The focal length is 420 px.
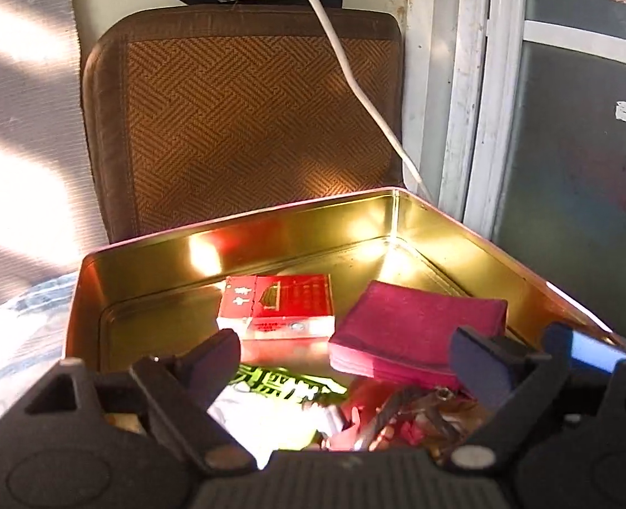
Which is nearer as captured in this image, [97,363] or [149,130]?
[97,363]

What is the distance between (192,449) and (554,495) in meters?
0.06

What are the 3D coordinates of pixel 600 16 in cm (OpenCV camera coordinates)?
(26.5, -22.3, 27.1)

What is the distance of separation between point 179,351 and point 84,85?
0.23 metres

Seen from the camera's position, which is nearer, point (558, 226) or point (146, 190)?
point (146, 190)

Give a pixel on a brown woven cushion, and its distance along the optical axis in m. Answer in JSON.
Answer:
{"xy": [251, 116], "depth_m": 0.380}

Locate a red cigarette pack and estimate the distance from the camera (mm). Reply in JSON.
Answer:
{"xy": [280, 306], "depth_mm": 319}

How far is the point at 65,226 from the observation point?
34.1cm

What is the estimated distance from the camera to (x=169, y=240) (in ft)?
1.10

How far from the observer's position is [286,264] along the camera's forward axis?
396 millimetres

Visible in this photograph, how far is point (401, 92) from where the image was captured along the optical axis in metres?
0.49

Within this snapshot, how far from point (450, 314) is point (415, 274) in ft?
0.48

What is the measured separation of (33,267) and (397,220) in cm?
37.0

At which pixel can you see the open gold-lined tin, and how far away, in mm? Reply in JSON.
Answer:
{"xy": [146, 256], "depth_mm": 332}

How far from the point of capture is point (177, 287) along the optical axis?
362mm

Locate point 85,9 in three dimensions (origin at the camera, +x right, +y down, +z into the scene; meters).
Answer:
(-0.198, -0.202, 0.267)

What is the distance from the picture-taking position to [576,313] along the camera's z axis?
0.23 metres

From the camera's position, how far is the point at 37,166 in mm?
303

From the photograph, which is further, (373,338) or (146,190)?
(146,190)

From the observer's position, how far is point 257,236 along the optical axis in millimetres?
370

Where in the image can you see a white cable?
(335, 42)

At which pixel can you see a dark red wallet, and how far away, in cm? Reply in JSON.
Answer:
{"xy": [409, 330], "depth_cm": 24.7}
